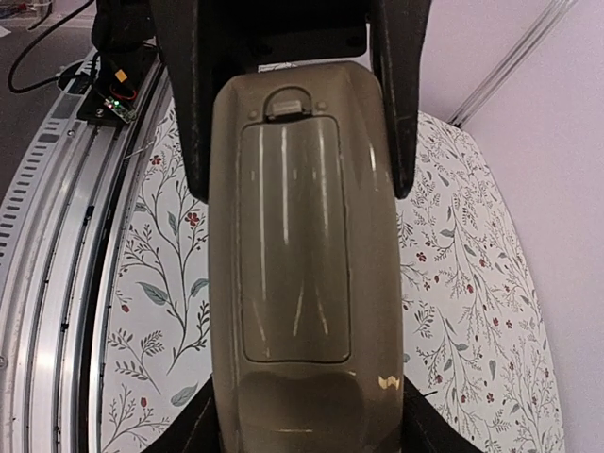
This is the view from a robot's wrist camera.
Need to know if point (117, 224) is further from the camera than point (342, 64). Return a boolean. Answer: True
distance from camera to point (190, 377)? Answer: Approx. 254mm
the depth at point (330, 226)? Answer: Approx. 68mm
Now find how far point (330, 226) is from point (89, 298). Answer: Approx. 286mm
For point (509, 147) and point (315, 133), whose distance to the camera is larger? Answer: Point (509, 147)
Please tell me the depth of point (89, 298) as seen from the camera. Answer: Approx. 252mm
